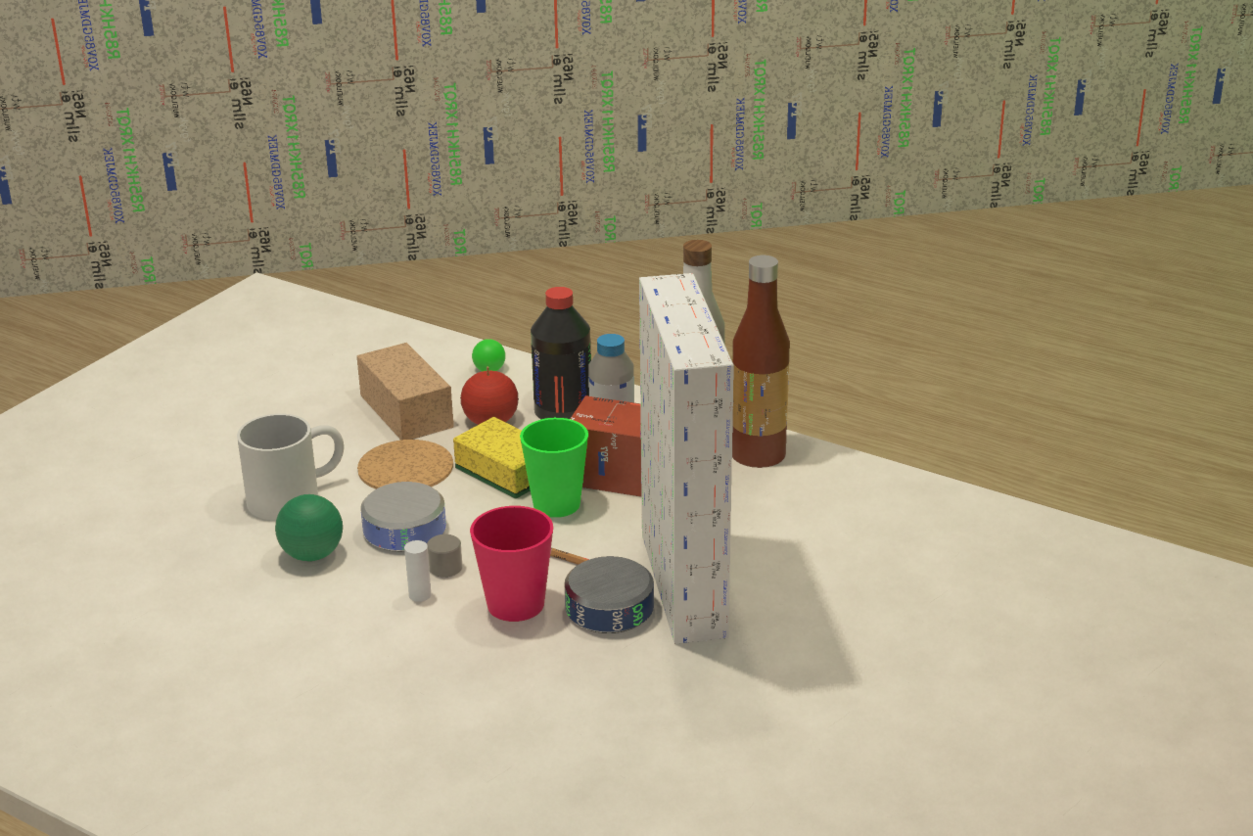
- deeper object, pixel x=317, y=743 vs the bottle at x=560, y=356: the bottle at x=560, y=356
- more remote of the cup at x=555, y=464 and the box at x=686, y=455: the cup
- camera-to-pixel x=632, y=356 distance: 13.4 ft
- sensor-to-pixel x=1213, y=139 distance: 15.6 ft
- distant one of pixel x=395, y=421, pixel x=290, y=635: pixel x=395, y=421
